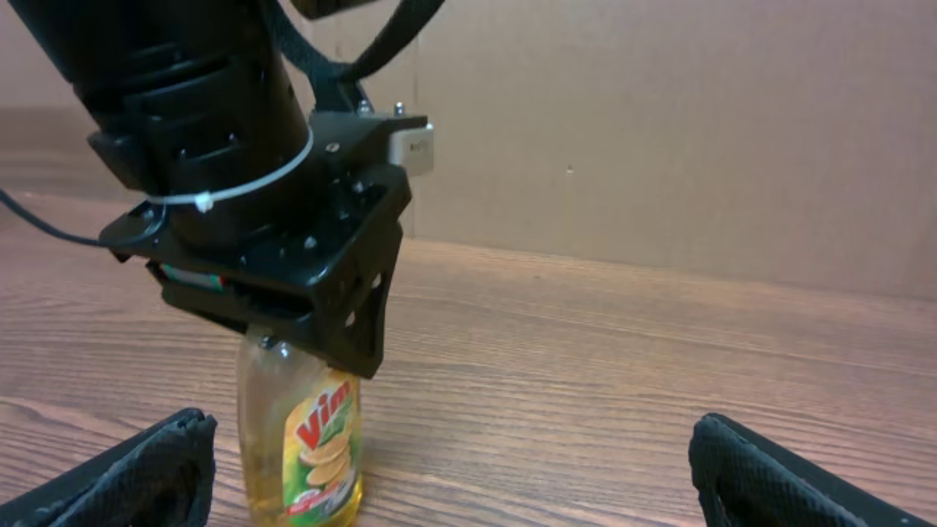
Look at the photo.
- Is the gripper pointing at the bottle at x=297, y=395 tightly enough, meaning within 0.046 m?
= nope
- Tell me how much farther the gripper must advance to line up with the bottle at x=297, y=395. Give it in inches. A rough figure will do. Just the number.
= 3
